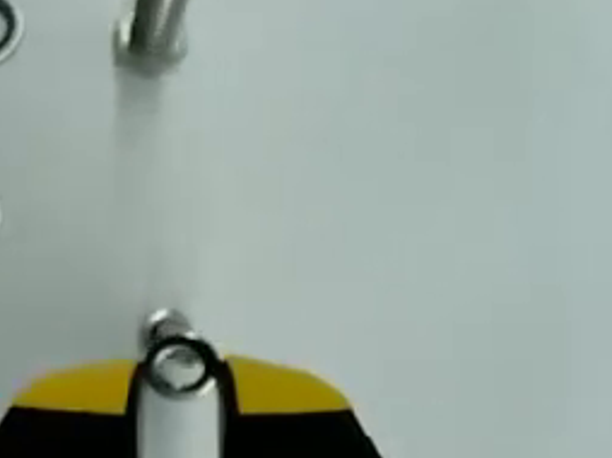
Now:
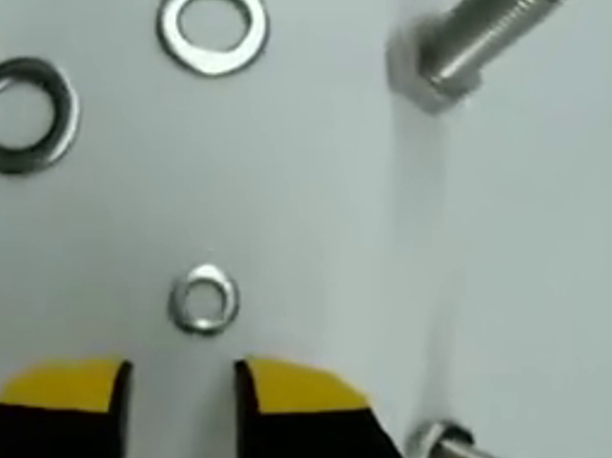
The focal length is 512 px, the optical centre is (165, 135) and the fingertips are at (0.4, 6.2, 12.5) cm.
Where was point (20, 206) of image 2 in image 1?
out of view
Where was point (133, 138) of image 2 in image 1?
out of view
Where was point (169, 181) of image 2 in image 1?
out of view
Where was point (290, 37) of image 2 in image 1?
[40, 31]
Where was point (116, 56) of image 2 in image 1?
out of view
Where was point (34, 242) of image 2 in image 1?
out of view
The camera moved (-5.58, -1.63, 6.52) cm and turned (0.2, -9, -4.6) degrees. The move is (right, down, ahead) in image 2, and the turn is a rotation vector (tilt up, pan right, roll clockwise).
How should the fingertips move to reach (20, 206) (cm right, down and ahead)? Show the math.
Match in image 1: out of view, so can't triangulate
Depth by eye: about 14.1 cm
Right of the camera = (x - centre x) * depth / focal length = (20 - 165) * 14.1 / 512 = -4.0 cm
Down from the camera = (y - centre y) * depth / focal length = (206 - 135) * 14.1 / 512 = 2.0 cm
Offset = (right, down, depth) - fingertips = (-4.0, 2.0, 14.1) - (0.4, 6.2, 12.5) = (-4.4, -4.2, 1.6) cm
Between the fingers? no
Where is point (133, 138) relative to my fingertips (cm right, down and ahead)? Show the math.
Match in image 1: out of view, so can't triangulate
Depth by eye: about 14.7 cm
Right of the camera = (x - centre x) * depth / focal length = (133 - 165) * 14.7 / 512 = -0.9 cm
Down from the camera = (y - centre y) * depth / focal length = (138 - 135) * 14.7 / 512 = 0.1 cm
Offset = (right, down, depth) - fingertips = (-0.9, 0.1, 14.7) - (0.4, 6.2, 12.5) = (-1.3, -6.1, 2.2) cm
Between the fingers? no
